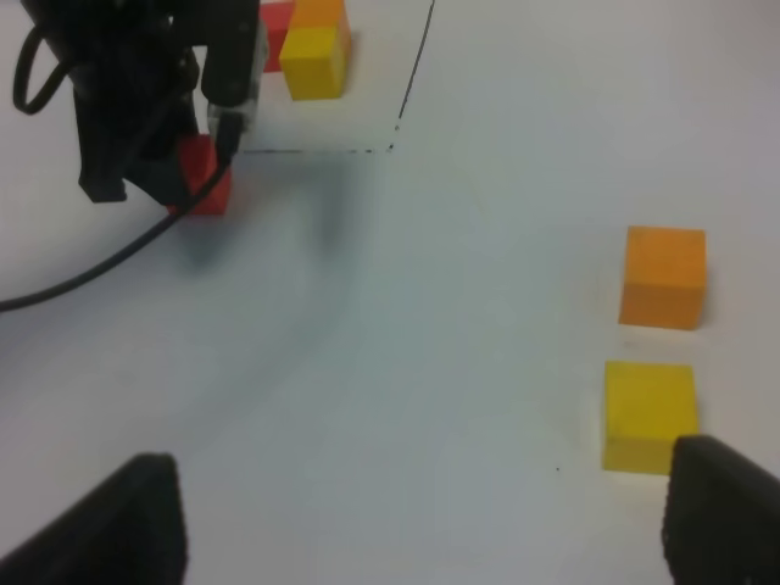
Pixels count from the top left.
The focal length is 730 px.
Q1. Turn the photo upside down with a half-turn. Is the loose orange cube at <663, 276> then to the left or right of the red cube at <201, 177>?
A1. left

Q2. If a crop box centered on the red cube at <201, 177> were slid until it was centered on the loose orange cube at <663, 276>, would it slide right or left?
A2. right

